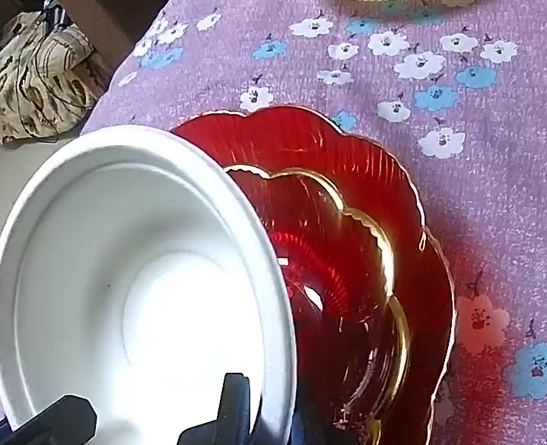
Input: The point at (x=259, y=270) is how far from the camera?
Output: 0.106m.
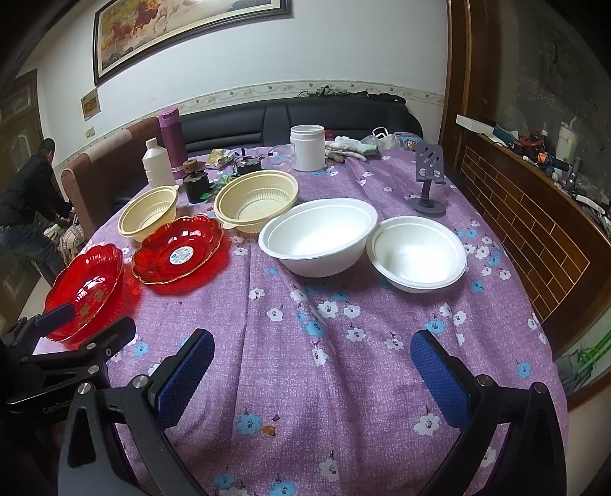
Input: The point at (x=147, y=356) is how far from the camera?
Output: 0.213m.
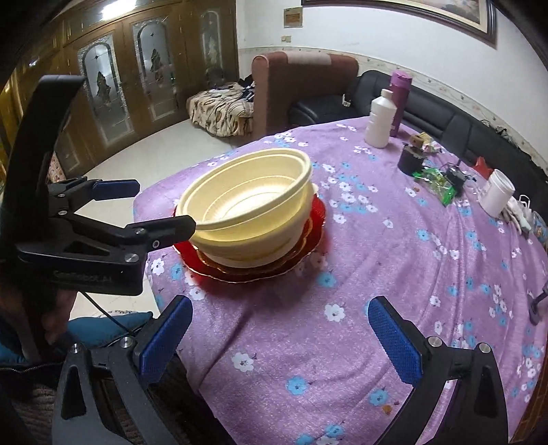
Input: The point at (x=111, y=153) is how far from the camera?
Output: 2.054m.
